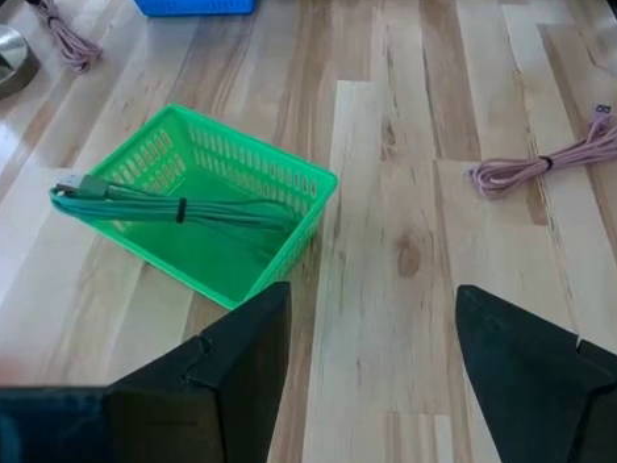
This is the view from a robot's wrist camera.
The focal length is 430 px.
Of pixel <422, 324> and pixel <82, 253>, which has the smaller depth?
pixel <422, 324>

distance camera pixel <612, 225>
~31.9 centimeters

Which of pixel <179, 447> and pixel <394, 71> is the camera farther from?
pixel <394, 71>

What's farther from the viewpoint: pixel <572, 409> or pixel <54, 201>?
pixel <54, 201>

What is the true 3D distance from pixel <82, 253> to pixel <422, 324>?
~26.0 centimeters

